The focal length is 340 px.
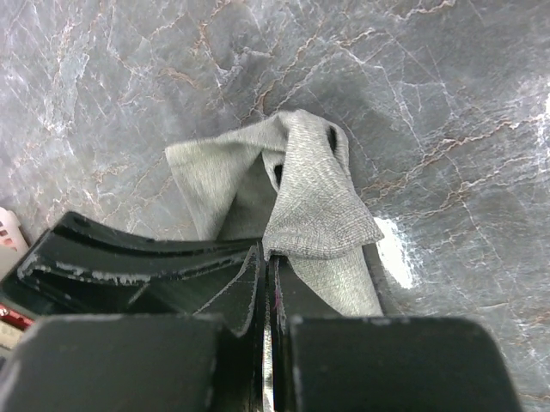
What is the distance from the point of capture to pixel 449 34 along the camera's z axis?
12.1 centimetres

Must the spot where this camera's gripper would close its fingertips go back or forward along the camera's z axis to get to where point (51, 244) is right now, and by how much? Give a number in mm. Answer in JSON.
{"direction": "back", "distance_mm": 30}

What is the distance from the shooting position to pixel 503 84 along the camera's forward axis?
0.12 metres

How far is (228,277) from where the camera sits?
0.15 meters

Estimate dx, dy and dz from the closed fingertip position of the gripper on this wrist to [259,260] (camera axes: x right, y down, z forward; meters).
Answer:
(-0.003, -0.001, -0.025)

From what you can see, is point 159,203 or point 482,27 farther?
point 159,203

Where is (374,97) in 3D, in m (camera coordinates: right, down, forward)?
(0.043, -0.046, 0.142)

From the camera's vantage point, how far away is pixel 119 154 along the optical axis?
0.24 m

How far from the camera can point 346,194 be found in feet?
0.44

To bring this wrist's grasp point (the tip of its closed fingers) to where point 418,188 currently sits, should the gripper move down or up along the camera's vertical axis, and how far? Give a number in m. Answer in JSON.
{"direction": "up", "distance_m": 0.029}

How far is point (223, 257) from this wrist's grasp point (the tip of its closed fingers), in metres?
0.02

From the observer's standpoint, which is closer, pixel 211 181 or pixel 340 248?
pixel 340 248

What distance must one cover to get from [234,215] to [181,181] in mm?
36

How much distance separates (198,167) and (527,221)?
0.15 meters

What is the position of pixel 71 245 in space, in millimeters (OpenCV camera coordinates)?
(-76, 15, 125)

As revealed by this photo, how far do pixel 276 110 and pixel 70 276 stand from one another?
0.11 m

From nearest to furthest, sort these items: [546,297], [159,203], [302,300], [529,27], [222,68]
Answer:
[302,300] < [529,27] < [546,297] < [222,68] < [159,203]

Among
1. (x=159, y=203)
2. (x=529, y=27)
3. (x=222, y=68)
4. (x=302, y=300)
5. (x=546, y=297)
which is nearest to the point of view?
(x=302, y=300)

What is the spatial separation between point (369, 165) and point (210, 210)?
0.09 metres

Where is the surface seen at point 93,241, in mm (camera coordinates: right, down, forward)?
(-74, 14, 137)

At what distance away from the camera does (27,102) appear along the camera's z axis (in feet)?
0.93

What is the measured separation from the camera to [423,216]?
0.15 meters

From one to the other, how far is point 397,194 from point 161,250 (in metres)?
0.11

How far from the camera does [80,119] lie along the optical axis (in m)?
0.25

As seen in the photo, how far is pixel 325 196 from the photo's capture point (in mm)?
136

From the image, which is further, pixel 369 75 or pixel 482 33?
pixel 369 75

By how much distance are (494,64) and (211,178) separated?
13.2 centimetres
